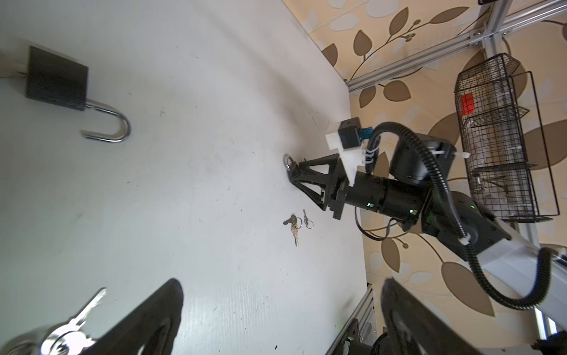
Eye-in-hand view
<question>Would pushing the key at (292, 219) to the left, as seen from the camera, move it toward the small dark padlock at (58, 77)?</question>
<answer>Yes</answer>
<question>If someone said the small dark padlock at (58, 77) is farther from the camera than the key at (292, 219), would they be right or wrong?</question>
<answer>Wrong</answer>
<question>If the wrist camera were aimed at the small dark padlock at (58, 77), which way should it pan to aim at the key at (292, 219), left or right?</question>
<answer>Right</answer>
<question>Moving straight at a fixed speed, which of the key at (292, 219) or the small dark padlock at (58, 77) would take the camera fewer seconds to touch?</question>
<answer>The small dark padlock</answer>
